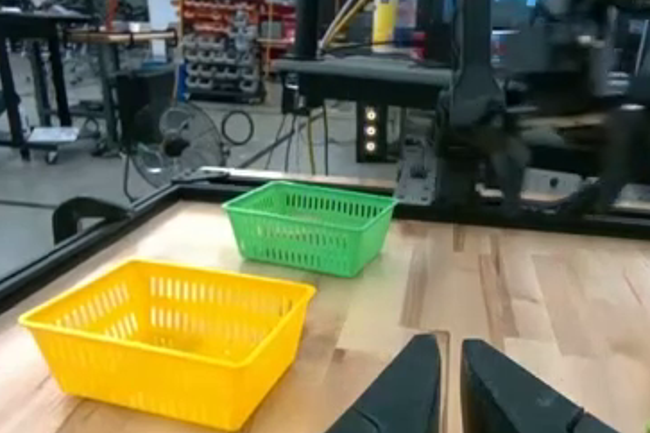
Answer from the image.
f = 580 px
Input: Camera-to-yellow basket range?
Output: 34.5 centimeters
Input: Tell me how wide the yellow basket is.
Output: 16.3 centimeters
